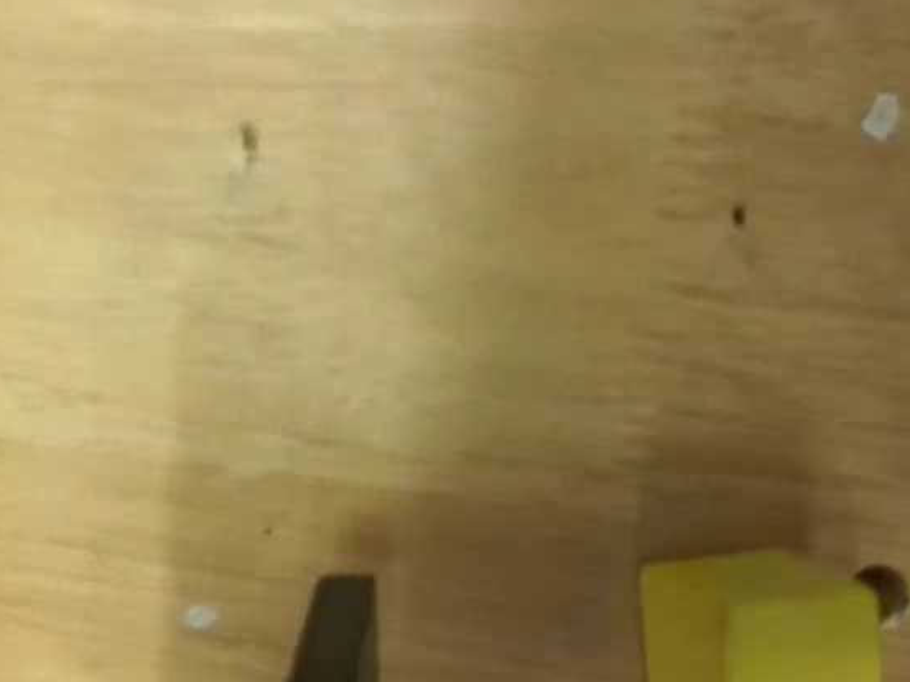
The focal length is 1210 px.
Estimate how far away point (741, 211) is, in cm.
16.3
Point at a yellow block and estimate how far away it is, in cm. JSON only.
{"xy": [769, 674], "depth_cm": 16.3}
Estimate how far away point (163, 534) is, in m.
0.181
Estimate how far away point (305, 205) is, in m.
0.163
